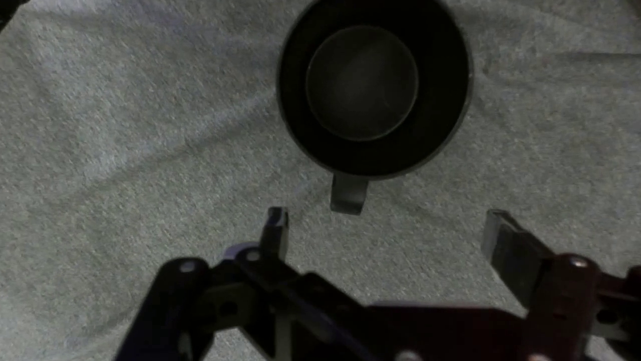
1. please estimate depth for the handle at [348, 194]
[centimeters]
~17.8 centimeters
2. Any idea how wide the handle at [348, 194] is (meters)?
~0.017 meters
